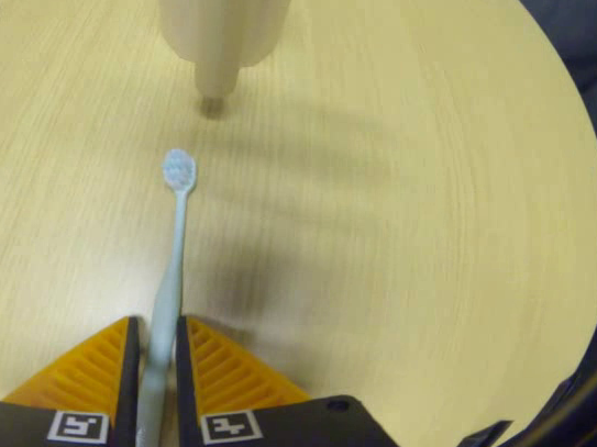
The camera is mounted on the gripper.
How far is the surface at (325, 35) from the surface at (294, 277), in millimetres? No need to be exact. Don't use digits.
one hundred seventy-eight millimetres

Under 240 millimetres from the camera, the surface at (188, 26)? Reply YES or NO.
YES

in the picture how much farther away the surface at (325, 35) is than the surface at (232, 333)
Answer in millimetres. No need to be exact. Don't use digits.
sixty-four millimetres

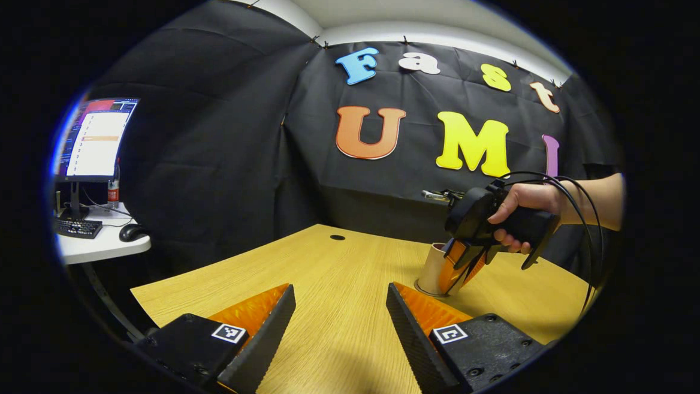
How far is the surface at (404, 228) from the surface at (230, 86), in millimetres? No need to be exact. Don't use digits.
one thousand fifty-one millimetres

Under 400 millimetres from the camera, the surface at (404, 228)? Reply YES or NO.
NO

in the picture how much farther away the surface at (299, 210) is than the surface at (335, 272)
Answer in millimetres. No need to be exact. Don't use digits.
four hundred ninety-two millimetres

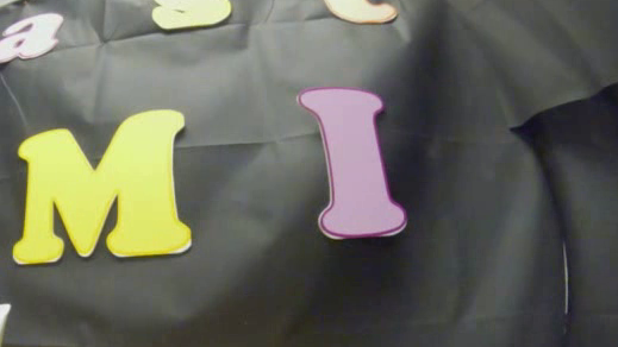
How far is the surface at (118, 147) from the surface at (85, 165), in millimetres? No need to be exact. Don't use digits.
seventy-five millimetres

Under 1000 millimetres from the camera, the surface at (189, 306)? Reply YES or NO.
YES

